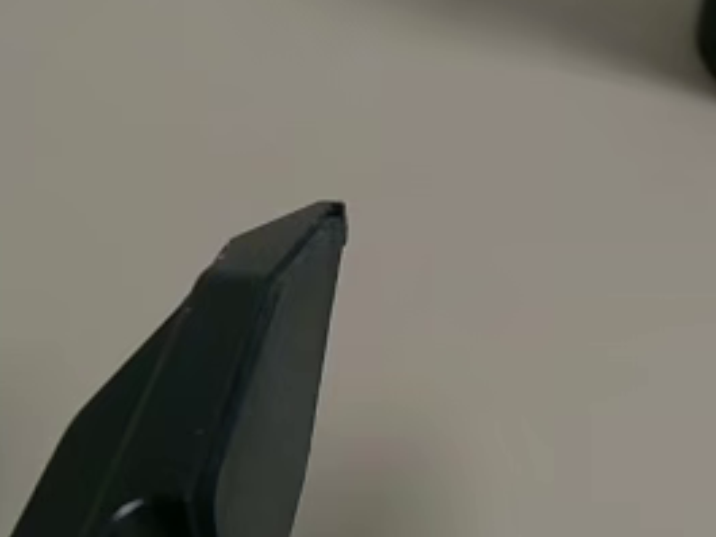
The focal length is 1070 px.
Taking depth into account, the spot at (117, 284) and the spot at (584, 44) are 5.5 inches apart.
The estimated depth of the spot at (117, 284) from the camera is 10.1 inches.
Of the two, the spot at (155, 49) and the spot at (503, 192), the one nearest the camera is the spot at (503, 192).
In camera coordinates, the spot at (347, 470) has a depth of 8.7 inches.
Along the camera's viewing axis, the spot at (584, 44) is 11.7 inches out.
